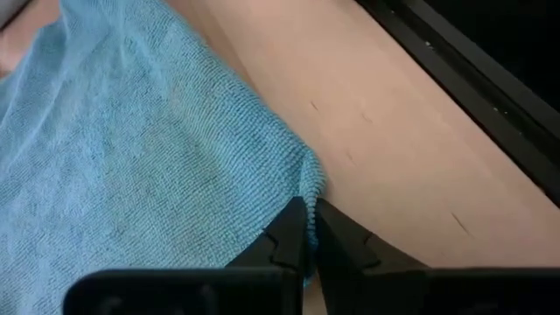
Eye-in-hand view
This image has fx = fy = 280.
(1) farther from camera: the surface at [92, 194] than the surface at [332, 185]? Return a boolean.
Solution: true
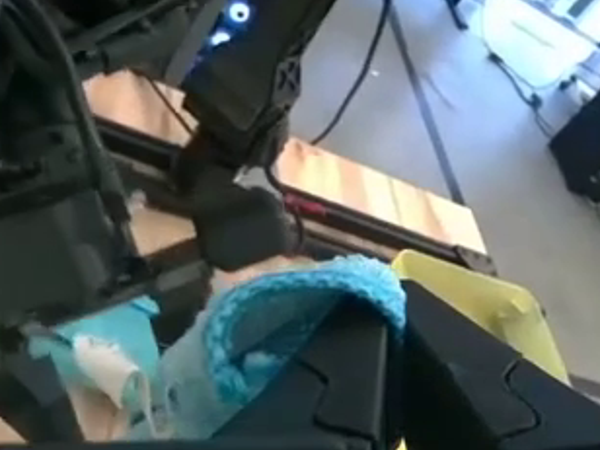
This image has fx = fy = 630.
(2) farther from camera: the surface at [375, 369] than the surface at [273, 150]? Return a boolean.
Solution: false
